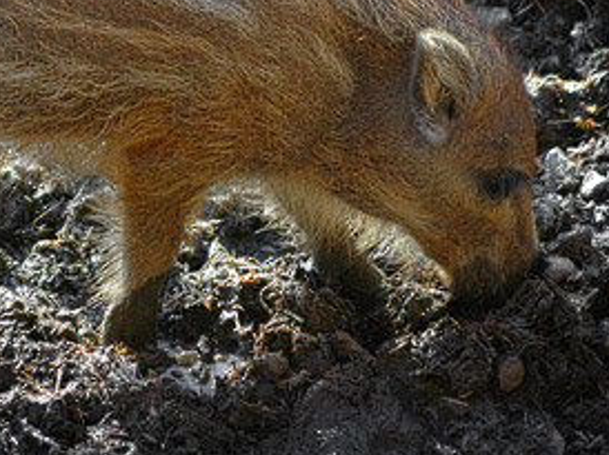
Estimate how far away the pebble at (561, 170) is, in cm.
378.1
